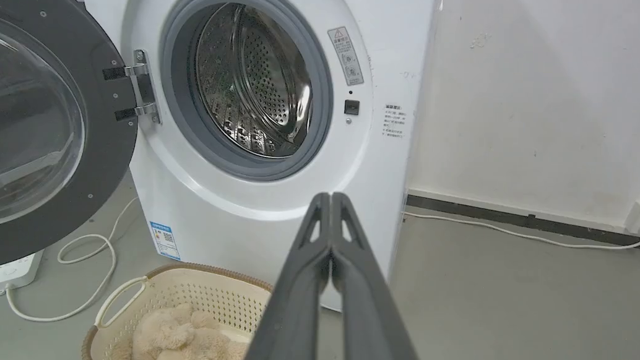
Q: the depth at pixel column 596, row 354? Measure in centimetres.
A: 59.3 centimetres
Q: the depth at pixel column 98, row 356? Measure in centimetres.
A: 47.3 centimetres
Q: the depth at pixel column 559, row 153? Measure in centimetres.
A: 83.9 centimetres
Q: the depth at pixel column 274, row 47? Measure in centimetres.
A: 83.2 centimetres
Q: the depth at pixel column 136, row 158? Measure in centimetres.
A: 66.9 centimetres
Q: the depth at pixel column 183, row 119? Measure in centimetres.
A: 59.6 centimetres
